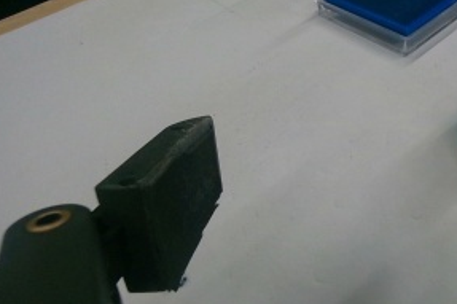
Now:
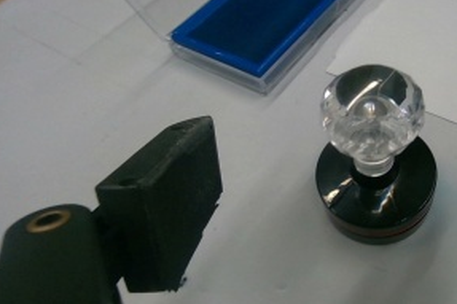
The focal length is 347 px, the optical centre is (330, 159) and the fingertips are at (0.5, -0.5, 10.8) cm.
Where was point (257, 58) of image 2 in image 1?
[404, 20]
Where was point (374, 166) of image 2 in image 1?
out of view
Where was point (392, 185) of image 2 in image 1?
out of view
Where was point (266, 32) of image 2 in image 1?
[413, 1]
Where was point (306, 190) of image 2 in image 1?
[444, 139]
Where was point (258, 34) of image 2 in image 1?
[406, 2]
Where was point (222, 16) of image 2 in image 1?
out of view
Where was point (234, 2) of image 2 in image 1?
out of view
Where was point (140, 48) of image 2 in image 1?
[288, 5]
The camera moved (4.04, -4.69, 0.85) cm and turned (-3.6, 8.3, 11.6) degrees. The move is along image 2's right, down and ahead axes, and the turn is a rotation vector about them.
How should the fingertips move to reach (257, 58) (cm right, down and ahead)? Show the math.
In image 1: (404, 20)
Lens distortion: small
With the camera's turn undone = (404, 20) rotated by (3.6, -8.3, -11.6) degrees = (322, -11)
Parallax in y = -11 − 58 = -69 px
Pixels from centre = -11 − 159 = -170 px
Depth = (focal length × move down − pixels from centre × move ahead) / parallax = (347 × (-4.69) − (-170) × 0.85) / (-69) = (-1627.43 − (-144.5)) / (-69) = -1482.93 / (-69) = 21.5 cm
Right of the camera = (x − centre x) × depth / focal length = (257 − 330) × 21.5 / 347 = -4.5 cm
Down from the camera = (y − centre y) × depth / focal length = (58 − 159) × 21.5 / 347 = -6.3 cm
Offset = (right, down, depth) − fingertips = (-4.5, -6.3, 21.5) − (0.5, -0.5, 10.8) = (-5.0, -5.8, 10.7) cm
Between the fingers? no
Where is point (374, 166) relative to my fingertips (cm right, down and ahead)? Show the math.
In image 1: out of view, so can't triangulate
Depth by eye ≈ 13.0 cm
Right of the camera = (x − centre x) × depth / focal length = (374 − 330) × 13.0 / 347 = 1.6 cm
Down from the camera = (y − centre y) × depth / focal length = (166 − 159) × 13.0 / 347 = 0.3 cm
Offset = (right, down, depth) − fingertips = (1.6, 0.3, 13.0) − (0.5, -0.5, 10.8) = (1.1, 0.8, 2.2) cm
Between the fingers? no
